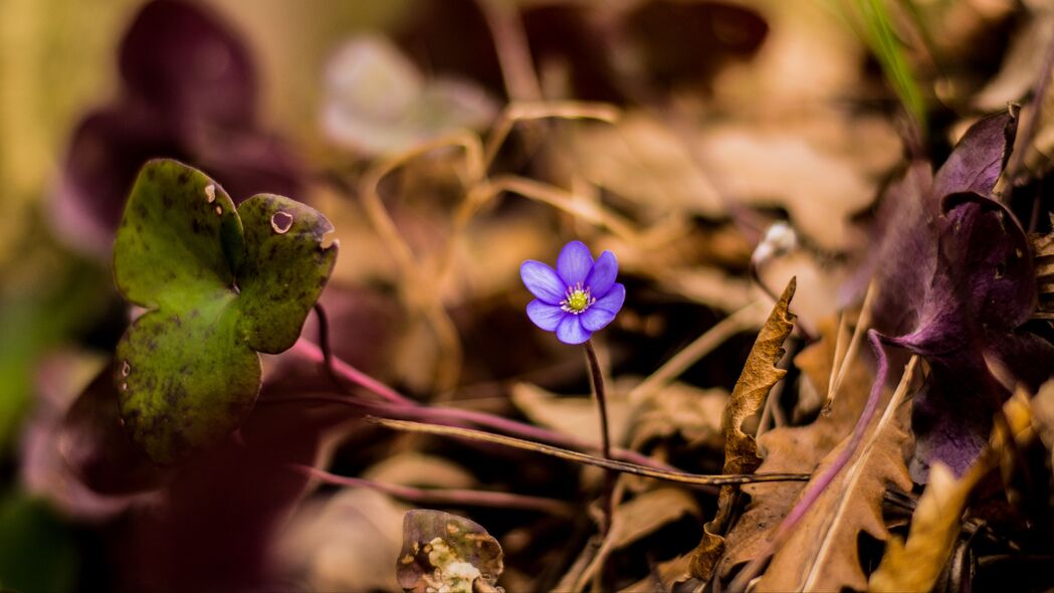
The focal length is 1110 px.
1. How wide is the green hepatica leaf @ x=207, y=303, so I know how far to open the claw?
~62 millimetres.
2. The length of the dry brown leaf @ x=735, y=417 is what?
~68 millimetres.
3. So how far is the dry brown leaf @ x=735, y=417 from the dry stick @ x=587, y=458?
~34 millimetres.
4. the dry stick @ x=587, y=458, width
~2 millimetres.
